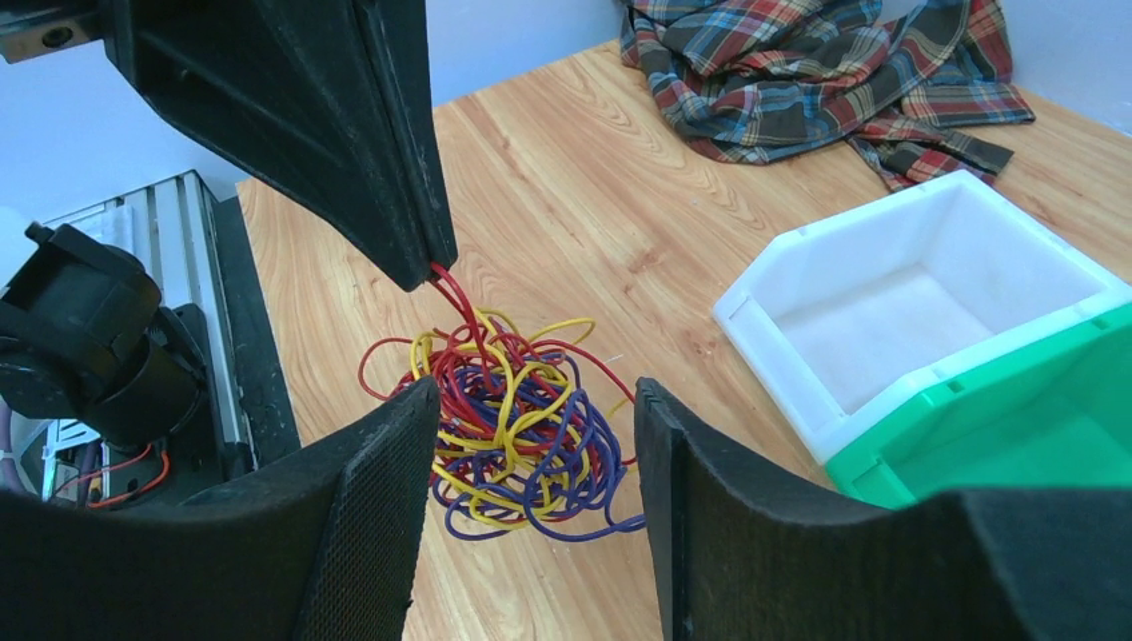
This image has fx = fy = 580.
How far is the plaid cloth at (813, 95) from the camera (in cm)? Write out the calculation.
Actual size ~ 33.1 cm
Edges: (654, 95), (1019, 95)
Size in pixels = 1019 - 654 = 365 px
Depth = focal length * actual size / size in pixels = 580 * 33.1 / 365 = 52.6 cm
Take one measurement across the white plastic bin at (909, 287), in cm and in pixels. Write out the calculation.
Actual size ~ 18.6 cm
Edges: (756, 373), (1039, 223)
Size in pixels = sqrt((1039 - 756)**2 + (373 - 223)**2) = 320 px
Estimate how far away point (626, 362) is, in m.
0.400
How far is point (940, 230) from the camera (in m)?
0.390
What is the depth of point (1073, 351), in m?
0.287
